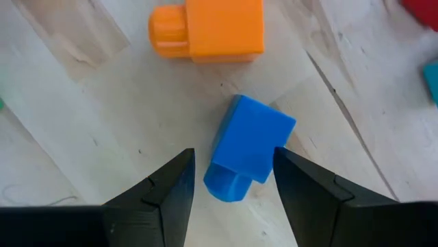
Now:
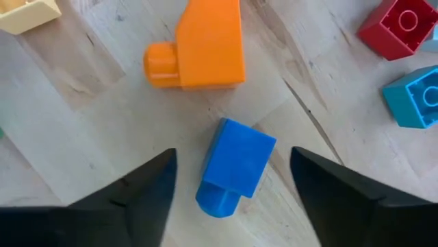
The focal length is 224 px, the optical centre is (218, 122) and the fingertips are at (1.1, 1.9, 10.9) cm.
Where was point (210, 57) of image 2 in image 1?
[224, 23]
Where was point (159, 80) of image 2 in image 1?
[166, 49]
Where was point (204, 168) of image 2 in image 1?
[213, 149]
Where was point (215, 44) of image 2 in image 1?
[230, 7]
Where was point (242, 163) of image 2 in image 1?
[256, 146]
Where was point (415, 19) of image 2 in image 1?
out of view
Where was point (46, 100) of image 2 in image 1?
[46, 70]
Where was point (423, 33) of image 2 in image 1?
out of view
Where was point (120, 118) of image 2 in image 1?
[124, 92]
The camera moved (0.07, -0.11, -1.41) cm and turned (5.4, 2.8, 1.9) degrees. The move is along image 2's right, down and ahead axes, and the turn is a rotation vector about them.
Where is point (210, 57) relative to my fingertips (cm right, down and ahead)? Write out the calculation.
Match in image 1: (224, 23)
Lens distortion: small
With the camera's turn undone = (224, 23) rotated by (-5.4, -2.8, -1.9) degrees = (210, 47)
Parallax in y = 47 − 57 = -10 px
Pixels from centre = 47 − 122 = -75 px
Depth = (focal length × move down − pixels from centre × move ahead) ÷ parallax = (224 × (-0.11) − (-75) × (-1.41)) ÷ (-10) = (-24.64 − 105.75) ÷ (-10) = -130.39 ÷ (-10) = 13.0 cm
Right of the camera = (x − centre x) × depth ÷ focal length = (210 − 218) × 13.0 ÷ 224 = -0.5 cm
Down from the camera = (y − centre y) × depth ÷ focal length = (57 − 122) × 13.0 ÷ 224 = -3.8 cm
Offset = (right, down, depth) − fingertips = (-0.5, -3.8, 13.0) − (1.1, 1.9, 10.9) = (-1.6, -5.7, 2.1) cm
Between the fingers? no
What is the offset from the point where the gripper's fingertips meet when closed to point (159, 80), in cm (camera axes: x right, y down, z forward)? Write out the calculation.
Match in image 1: (166, 49)
Lens distortion: small
With the camera's turn undone = (166, 49) rotated by (-5.4, -2.8, -1.9) degrees = (154, 73)
Parallax in y = 73 − 80 = -7 px, too small to triangulate
Depth ≈ 13.2 cm
Right of the camera = (x − centre x) × depth ÷ focal length = (159 − 218) × 13.2 ÷ 224 = -3.5 cm
Down from the camera = (y − centre y) × depth ÷ focal length = (80 − 122) × 13.2 ÷ 224 = -2.5 cm
Offset = (right, down, depth) − fingertips = (-3.5, -2.5, 13.2) − (1.1, 1.9, 10.9) = (-4.6, -4.4, 2.3) cm
Between the fingers? no
